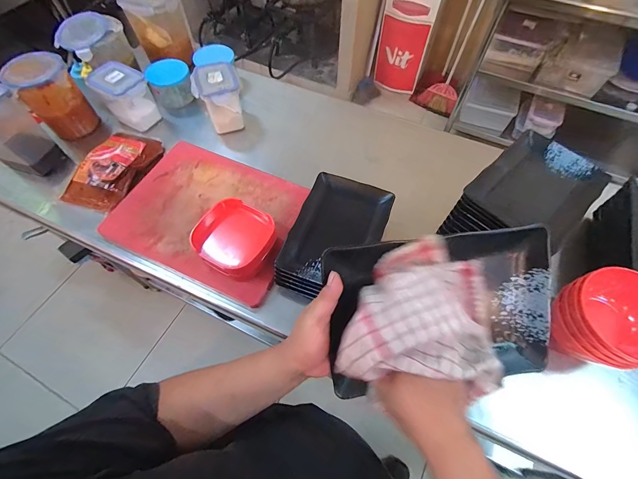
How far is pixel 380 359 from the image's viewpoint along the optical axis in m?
0.272

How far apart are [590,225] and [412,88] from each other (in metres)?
1.661

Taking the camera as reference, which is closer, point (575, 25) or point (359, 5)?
point (575, 25)

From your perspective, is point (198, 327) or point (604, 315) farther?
point (198, 327)

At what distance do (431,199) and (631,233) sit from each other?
0.396m

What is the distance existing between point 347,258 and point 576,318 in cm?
43.2

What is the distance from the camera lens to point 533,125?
1581mm

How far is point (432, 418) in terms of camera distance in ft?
0.940

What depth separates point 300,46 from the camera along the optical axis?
6.829 ft

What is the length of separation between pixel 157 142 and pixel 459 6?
2.056 metres

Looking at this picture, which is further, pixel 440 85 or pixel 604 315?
pixel 440 85

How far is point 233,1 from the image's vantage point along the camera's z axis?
2206 millimetres

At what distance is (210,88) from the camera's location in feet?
2.424

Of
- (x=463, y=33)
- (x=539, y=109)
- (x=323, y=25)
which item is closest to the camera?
(x=539, y=109)

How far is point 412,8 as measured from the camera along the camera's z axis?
68.48 inches

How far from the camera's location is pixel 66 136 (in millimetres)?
821

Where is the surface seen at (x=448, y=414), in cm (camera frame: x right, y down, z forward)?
(12.0, 16.2, 28.6)

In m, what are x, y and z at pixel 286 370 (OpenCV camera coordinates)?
(-0.034, 0.138, 0.325)

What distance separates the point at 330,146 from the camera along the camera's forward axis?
84.3 cm

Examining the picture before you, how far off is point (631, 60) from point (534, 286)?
1.860m

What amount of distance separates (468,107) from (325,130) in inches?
50.62

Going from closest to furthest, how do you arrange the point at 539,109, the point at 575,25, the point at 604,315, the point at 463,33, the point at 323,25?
the point at 604,315, the point at 575,25, the point at 539,109, the point at 463,33, the point at 323,25

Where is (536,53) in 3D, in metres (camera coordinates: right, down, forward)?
(1.021, -0.872, 1.454)
